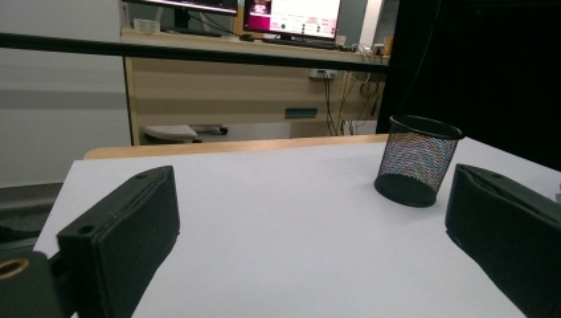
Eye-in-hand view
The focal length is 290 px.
[request] depth of the point at (250, 29)
(in m) Format: JSON
[reply] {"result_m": 1.70}
[request] Can you estimate how far the point at (94, 60) is from the point at (39, 160) (m)? Format: JSON
[reply] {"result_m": 0.49}
[request] Tell me how far into the scene the point at (117, 119) sits, measured from the camera. (in m) Format: JSON
[reply] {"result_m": 1.28}
[request] what's the real distance the point at (267, 47) to the point at (250, 29)
(in m) Format: JSON
[reply] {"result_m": 0.36}
[request] distance the point at (117, 119) and the point at (134, 12)
(in m) Format: JSON
[reply] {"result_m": 0.89}
[request] Could you estimate how far the point at (94, 60) is from the camera (m)? Format: JSON
[reply] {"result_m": 1.15}
[request] Find the distance between the point at (39, 160) and the camera. (in m) Format: JSON
[reply] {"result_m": 1.21}
